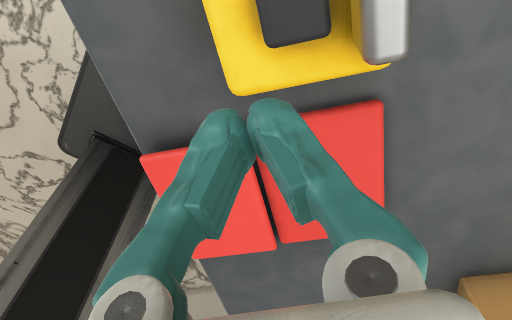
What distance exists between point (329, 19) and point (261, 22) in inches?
1.14

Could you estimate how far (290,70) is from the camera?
0.176 metres

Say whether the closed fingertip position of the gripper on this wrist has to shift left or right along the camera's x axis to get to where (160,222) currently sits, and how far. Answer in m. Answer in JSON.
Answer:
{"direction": "left", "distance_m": 0.024}

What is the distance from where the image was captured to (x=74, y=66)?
1.113m

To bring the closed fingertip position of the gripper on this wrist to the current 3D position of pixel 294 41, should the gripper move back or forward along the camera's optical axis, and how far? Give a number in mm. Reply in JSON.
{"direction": "forward", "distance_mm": 27}

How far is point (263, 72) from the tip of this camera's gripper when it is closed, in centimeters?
6.5

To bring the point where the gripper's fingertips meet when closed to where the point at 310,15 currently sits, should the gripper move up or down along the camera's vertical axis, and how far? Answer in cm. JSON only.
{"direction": "up", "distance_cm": 4.9}

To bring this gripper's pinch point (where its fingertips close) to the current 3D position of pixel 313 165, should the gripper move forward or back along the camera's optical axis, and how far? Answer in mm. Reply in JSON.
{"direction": "back", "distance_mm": 33}

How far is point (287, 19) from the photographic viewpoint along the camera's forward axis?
144 millimetres

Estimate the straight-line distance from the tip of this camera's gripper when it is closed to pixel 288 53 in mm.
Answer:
66

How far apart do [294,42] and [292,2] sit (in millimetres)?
17

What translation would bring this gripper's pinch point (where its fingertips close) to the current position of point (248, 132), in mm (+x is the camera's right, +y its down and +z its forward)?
(-1, 3, -9)

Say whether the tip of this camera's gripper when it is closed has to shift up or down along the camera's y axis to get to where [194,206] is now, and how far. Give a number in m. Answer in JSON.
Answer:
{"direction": "down", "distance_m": 0.024}

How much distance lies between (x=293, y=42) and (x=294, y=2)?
0.017 m

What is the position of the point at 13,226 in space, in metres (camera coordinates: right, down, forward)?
(-1.141, 0.313, 1.608)

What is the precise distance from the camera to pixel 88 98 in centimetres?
90.5

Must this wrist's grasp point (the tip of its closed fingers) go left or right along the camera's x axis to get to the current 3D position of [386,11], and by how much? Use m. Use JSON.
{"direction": "right", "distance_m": 0.051}

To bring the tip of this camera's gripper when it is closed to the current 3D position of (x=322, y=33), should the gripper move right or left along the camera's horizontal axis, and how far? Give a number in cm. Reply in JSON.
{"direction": "right", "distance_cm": 3.0}

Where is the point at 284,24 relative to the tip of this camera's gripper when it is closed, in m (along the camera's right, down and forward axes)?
(0.014, -0.046, 0.023)

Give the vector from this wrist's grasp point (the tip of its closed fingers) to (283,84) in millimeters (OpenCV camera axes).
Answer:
(16, -29, 60)
